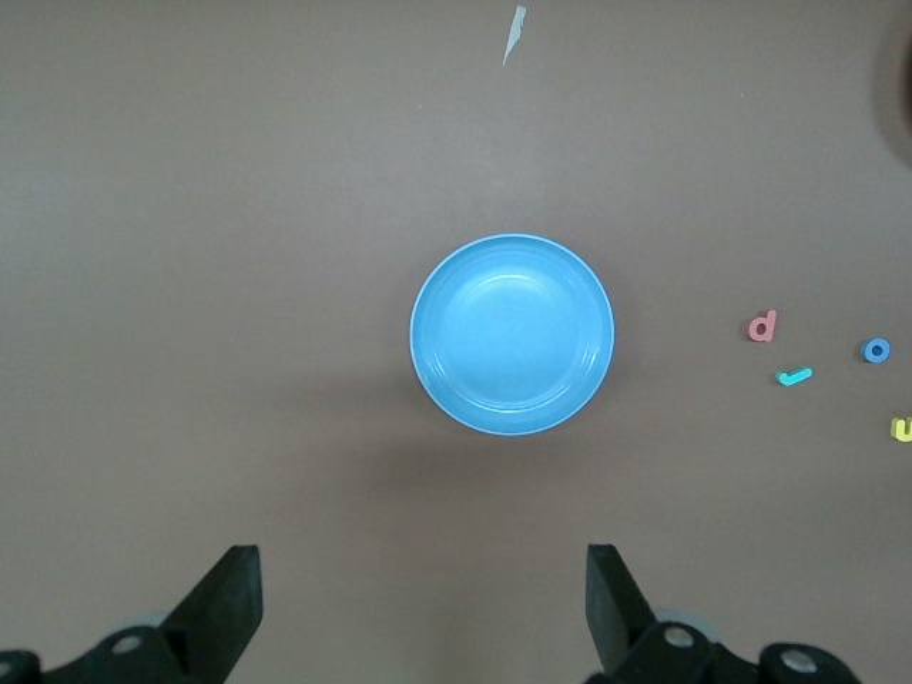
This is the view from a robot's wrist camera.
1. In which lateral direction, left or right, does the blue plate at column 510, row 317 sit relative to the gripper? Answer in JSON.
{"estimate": "right"}
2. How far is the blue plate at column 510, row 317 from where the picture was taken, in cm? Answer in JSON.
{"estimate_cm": 55.0}
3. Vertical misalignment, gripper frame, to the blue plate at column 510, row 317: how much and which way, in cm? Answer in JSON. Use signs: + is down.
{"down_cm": -5.9}
